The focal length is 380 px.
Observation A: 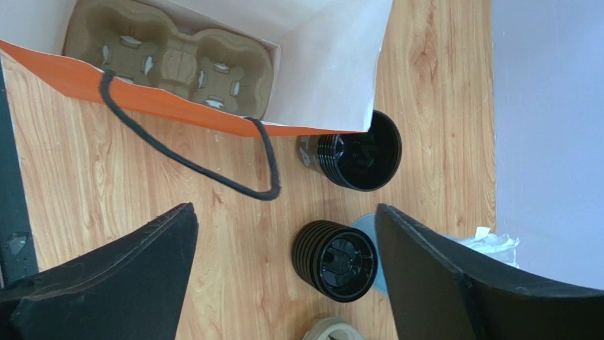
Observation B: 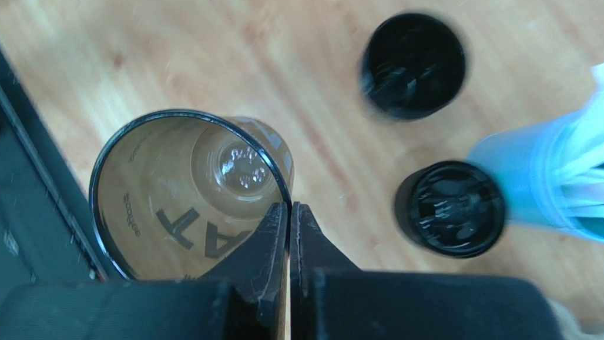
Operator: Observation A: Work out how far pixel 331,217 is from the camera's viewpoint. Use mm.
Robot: 551 mm
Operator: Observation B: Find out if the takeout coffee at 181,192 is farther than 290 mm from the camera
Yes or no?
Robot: No
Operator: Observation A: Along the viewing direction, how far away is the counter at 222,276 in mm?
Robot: 489 mm
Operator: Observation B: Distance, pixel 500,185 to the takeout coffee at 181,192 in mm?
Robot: 291 mm
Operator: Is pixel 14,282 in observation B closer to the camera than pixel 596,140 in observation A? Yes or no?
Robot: Yes
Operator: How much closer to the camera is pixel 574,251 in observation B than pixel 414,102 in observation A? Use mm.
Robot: 162 mm
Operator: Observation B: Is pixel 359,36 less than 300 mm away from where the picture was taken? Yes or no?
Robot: No
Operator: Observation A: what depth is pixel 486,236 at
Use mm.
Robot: 397 mm
